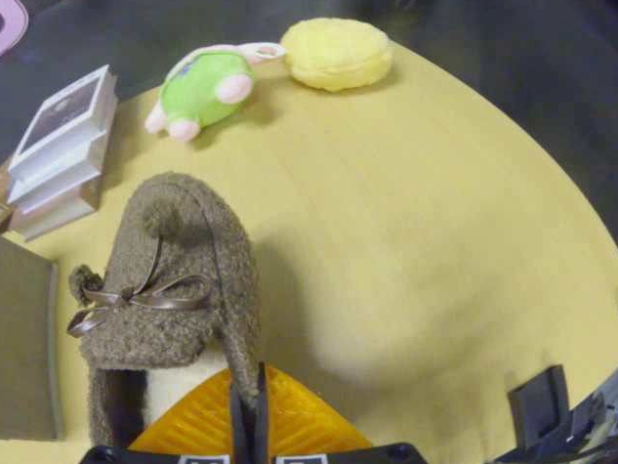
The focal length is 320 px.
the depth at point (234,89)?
Around 34.2 cm.
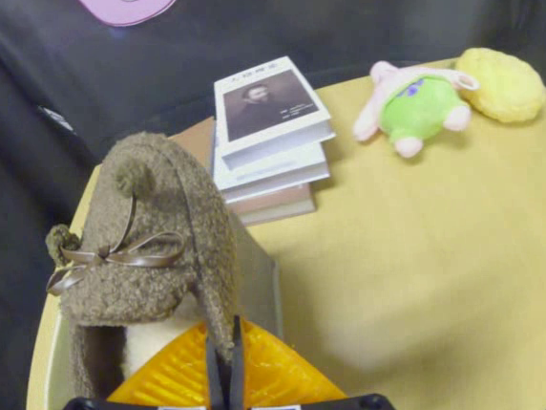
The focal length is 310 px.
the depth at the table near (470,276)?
Around 32.7 cm.
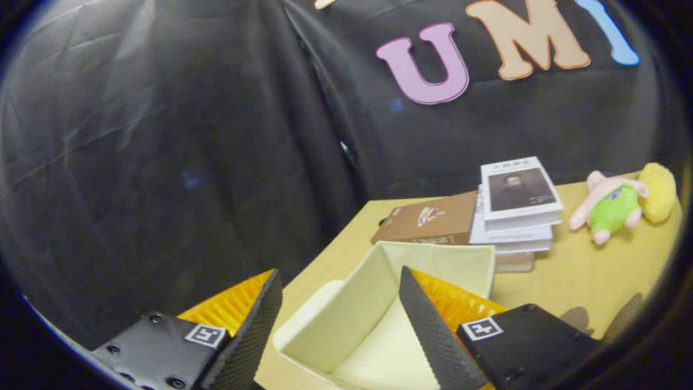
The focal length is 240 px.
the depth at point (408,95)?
Around 83.1 cm.
